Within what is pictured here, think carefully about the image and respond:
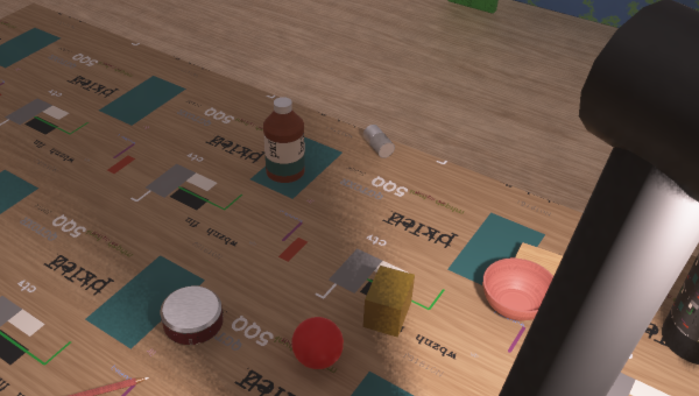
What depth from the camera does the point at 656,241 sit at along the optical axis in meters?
0.427

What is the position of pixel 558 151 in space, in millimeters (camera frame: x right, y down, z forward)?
(657, -144, 2353)

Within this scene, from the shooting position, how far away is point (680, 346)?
3.253 feet

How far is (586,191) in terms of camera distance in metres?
2.209

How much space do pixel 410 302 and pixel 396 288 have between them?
0.061m

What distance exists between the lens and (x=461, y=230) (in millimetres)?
1176

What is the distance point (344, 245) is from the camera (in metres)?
1.141

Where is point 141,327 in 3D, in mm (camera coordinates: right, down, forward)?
(-293, 183, 1003)

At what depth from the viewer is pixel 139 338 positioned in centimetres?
98.9

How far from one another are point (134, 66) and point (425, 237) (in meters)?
0.767

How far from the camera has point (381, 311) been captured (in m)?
0.985

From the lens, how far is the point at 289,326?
1015 millimetres

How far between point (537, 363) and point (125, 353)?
640 millimetres

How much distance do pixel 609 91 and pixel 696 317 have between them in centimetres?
65.5

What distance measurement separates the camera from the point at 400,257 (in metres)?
1.124

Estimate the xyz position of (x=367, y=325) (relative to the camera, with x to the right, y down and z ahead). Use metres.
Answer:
(0.025, 0.178, 1.013)
